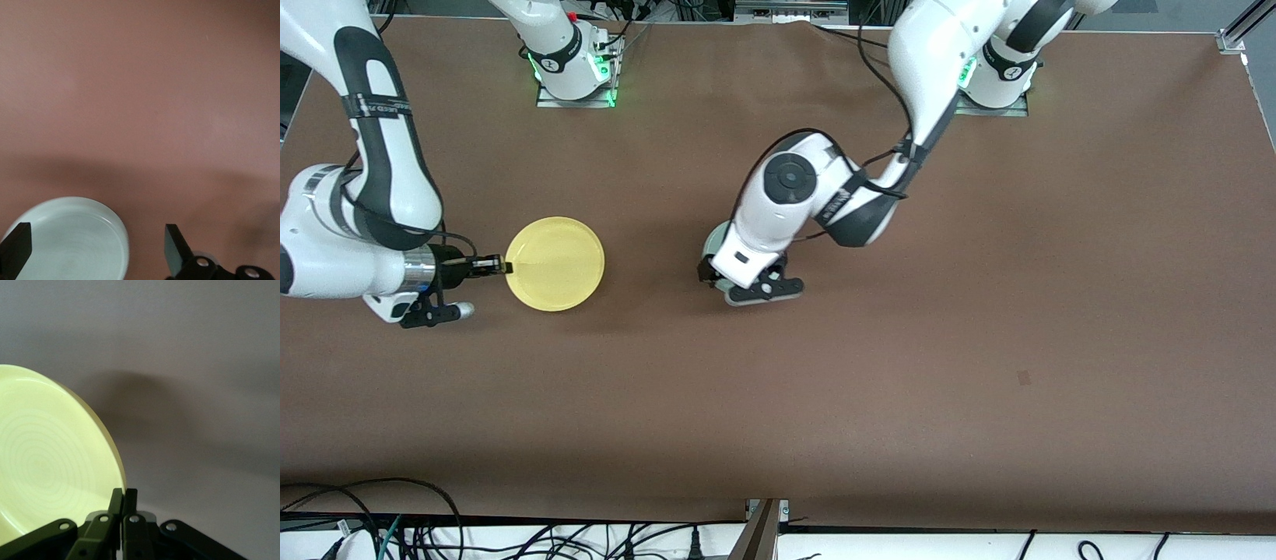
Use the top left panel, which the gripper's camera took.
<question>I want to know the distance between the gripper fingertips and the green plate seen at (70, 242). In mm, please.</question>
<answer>141 mm</answer>
